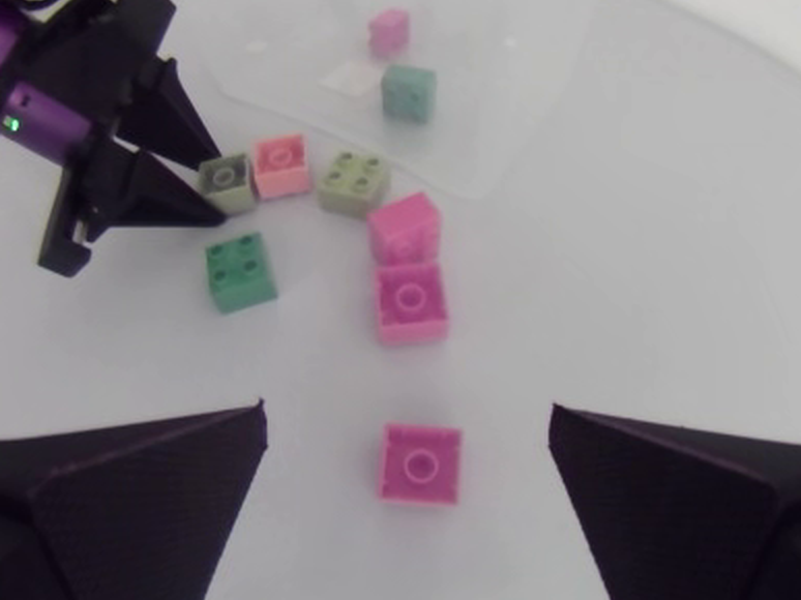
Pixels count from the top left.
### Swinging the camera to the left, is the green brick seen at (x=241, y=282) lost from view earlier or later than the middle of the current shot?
later

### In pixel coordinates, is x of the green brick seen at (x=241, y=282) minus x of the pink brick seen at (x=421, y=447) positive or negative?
negative

